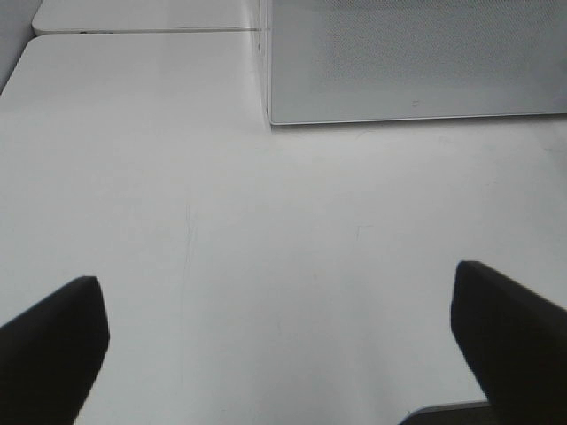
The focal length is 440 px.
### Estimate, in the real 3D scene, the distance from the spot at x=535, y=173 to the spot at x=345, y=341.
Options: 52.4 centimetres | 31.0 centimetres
31.0 centimetres

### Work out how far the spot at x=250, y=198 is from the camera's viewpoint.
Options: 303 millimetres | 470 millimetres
470 millimetres

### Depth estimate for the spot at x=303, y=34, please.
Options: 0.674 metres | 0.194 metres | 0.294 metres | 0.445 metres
0.445 metres

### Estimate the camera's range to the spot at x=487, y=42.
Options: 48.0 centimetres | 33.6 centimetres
48.0 centimetres

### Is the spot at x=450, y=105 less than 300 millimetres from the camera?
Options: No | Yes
No

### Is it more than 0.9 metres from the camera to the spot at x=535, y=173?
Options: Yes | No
No

